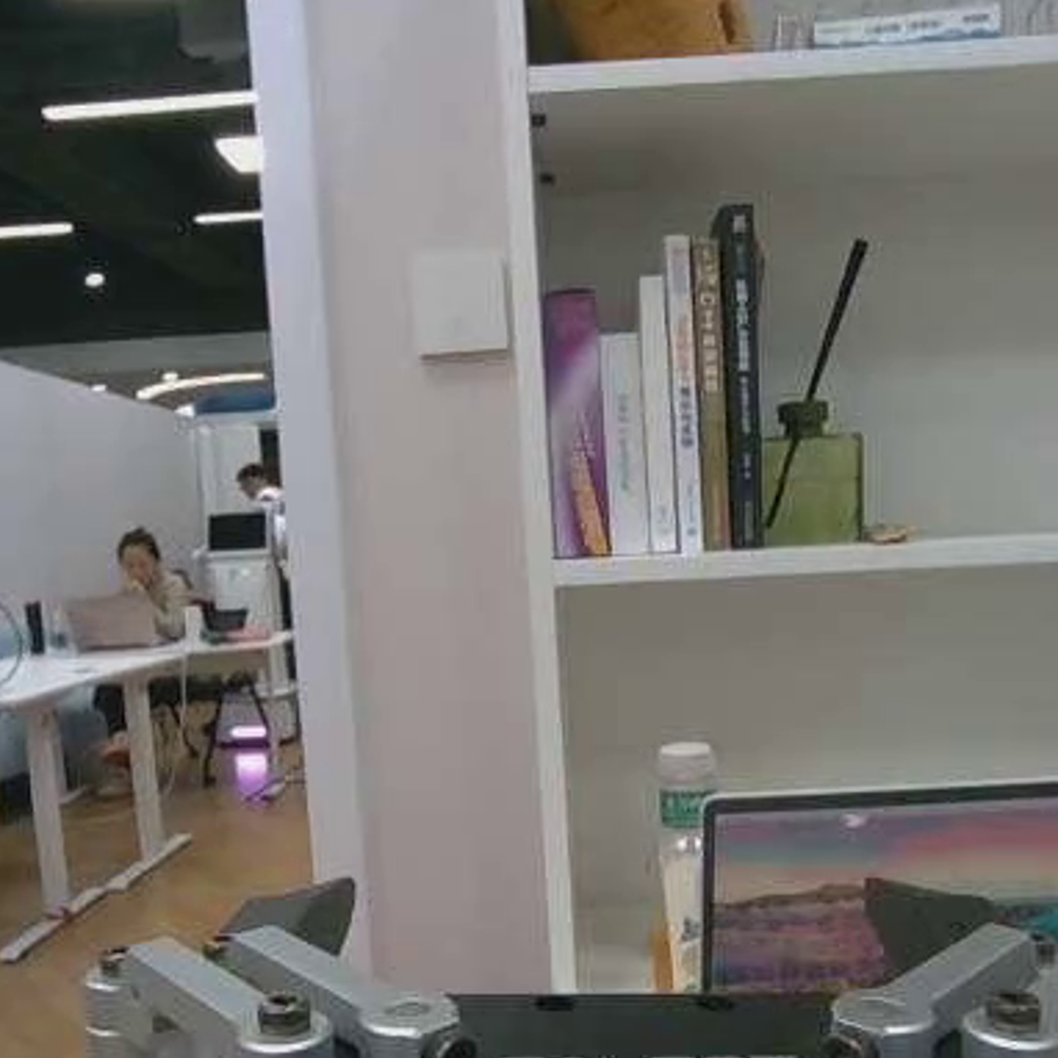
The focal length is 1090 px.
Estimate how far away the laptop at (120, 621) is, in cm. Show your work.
Physical size ≈ 34.5 cm
Opposite edges: (71, 626), (154, 618)
Size in the image = √((154 - 71)² + (626 - 618)²) = 83 px
Depth = focal length · physical size / size in the image = 1090 · 34.5 / 83 = 453.1 cm
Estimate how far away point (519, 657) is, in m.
1.05
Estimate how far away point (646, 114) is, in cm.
81.1
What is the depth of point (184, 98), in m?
4.89
